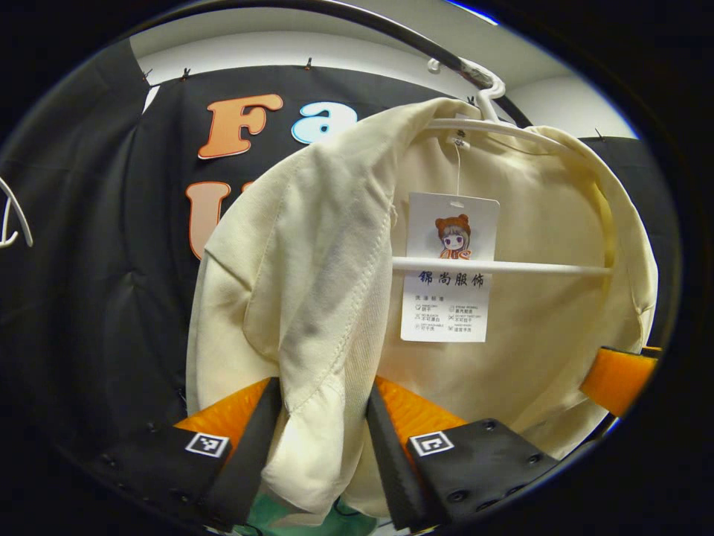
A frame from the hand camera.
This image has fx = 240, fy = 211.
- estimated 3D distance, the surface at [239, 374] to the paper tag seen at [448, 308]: 12.9 cm
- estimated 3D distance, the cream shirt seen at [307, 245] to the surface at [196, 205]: 76.4 cm
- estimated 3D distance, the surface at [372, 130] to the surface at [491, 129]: 8.3 cm
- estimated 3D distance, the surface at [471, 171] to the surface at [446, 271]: 7.5 cm
